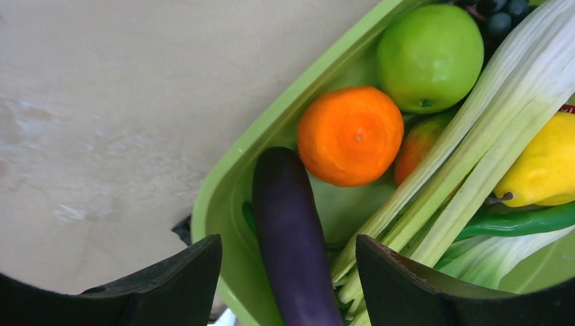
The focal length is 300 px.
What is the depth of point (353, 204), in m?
0.271
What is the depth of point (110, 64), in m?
0.238
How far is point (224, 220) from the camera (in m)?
0.227
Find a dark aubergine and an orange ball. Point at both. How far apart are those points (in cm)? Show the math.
Dark aubergine: pixel (288, 227), depth ≈ 20.7 cm
Orange ball: pixel (350, 127), depth ≈ 21.1 cm
Difference across the image ≈ 8.3 cm
Depth difference = 21.1 − 20.7 = 0.4 cm
Total distance = √(difference across the image² + depth difference²) = √(8.3² + 0.4²) = 8.3 cm
